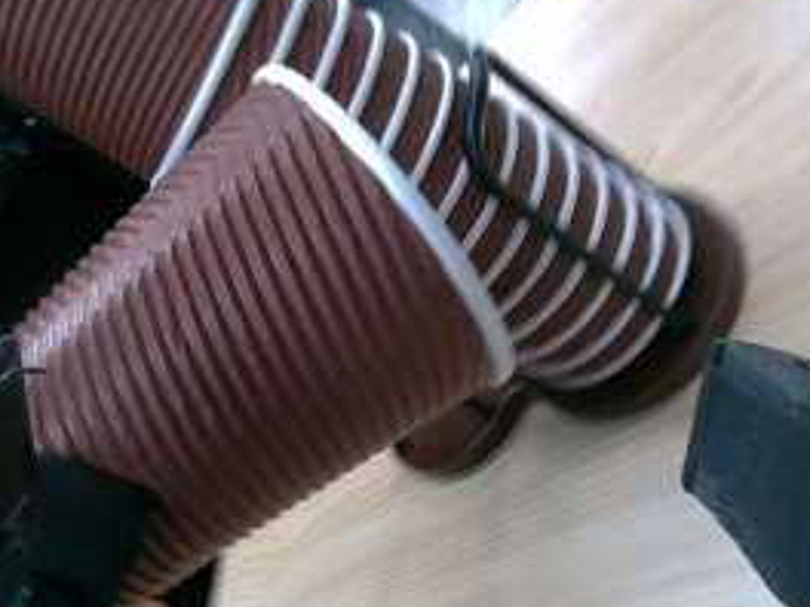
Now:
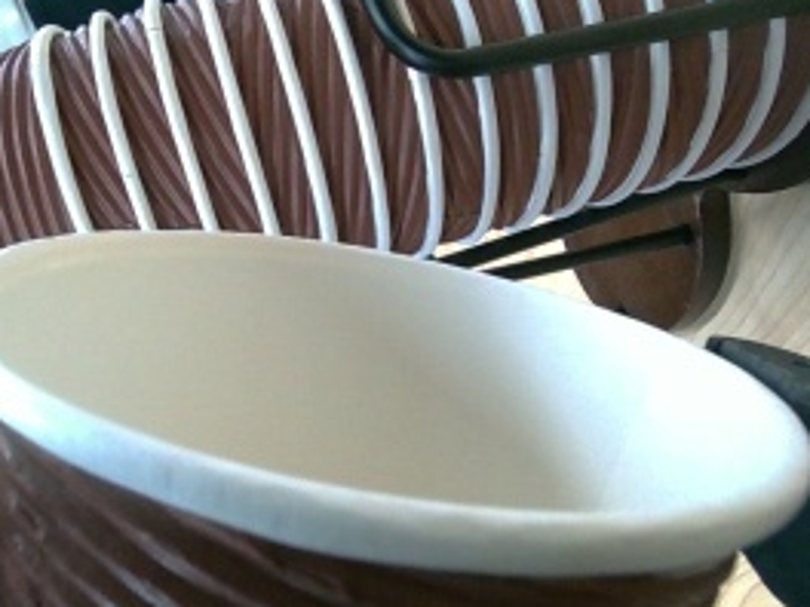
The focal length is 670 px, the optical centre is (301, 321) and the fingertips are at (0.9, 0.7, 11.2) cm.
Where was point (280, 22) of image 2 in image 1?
[415, 80]
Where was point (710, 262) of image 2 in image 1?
[486, 440]
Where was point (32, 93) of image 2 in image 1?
out of view
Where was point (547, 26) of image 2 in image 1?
[540, 205]
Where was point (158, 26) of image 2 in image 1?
[346, 14]
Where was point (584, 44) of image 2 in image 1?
[552, 229]
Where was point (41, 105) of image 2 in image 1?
out of view
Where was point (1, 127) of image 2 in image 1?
out of view
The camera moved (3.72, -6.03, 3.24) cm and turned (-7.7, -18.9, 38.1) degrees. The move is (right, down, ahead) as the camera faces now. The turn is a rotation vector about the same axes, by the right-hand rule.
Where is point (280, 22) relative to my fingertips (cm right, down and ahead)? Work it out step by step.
Same point in image 1: (415, 80)
Lens distortion: small
Corrected for the turn = (415, 80) rotated by (7.7, 18.9, -38.1) degrees = (422, -143)
Shift in y = -143 - 22 = -165 px
Pixels from centre = -143 - 321 = -464 px
Depth = (focal length * move down - pixels from centre * move ahead) / shift = (670 * (-6.03) - (-464) * 3.24) / (-165) = (-4040.1 - (-1503.36)) / (-165) = -2536.74 / (-165) = 15.4 cm
Right of the camera = (x - centre x) * depth / focal length = (280 - 301) * 15.4 / 670 = -0.5 cm
Down from the camera = (y - centre y) * depth / focal length = (22 - 321) * 15.4 / 670 = -6.9 cm
Offset = (right, down, depth) - fingertips = (-0.5, -6.9, 15.4) - (0.9, 0.7, 11.2) = (-1.4, -7.6, 4.2) cm
If I closed now, would that point be between the fingertips? no
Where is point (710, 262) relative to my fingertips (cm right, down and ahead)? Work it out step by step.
Same point in image 1: (486, 440)
Lens distortion: small
Corrected for the turn = (486, 440) rotated by (7.7, 18.9, -38.1) degrees = (752, 124)
Shift in y = 124 - 262 = -138 px
Pixels from centre = 124 - 321 = -197 px
Depth = (focal length * move down - pixels from centre * move ahead) / shift = (670 * (-6.03) - (-197) * 3.24) / (-138) = (-4040.1 - (-638.28)) / (-138) = -3401.82 / (-138) = 24.7 cm
Right of the camera ≈ 15.3 cm
Down from the camera ≈ -2.2 cm
Offset = (right, down, depth) - fingertips = (15.3, -2.2, 24.7) - (0.9, 0.7, 11.2) = (14.4, -2.9, 13.5) cm
If I closed now, would that point be between the fingertips? no
